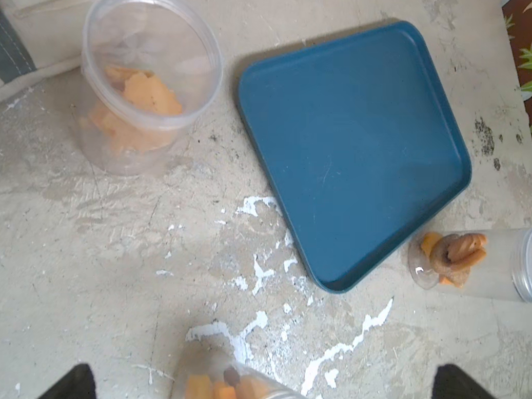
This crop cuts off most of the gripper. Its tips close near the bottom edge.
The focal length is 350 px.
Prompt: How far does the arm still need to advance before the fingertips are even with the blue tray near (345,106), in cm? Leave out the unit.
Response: 31.8

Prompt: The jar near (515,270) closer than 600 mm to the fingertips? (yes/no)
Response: Yes.

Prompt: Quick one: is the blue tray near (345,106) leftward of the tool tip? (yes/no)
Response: No.

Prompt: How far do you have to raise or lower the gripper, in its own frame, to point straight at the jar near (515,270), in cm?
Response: down 10.7

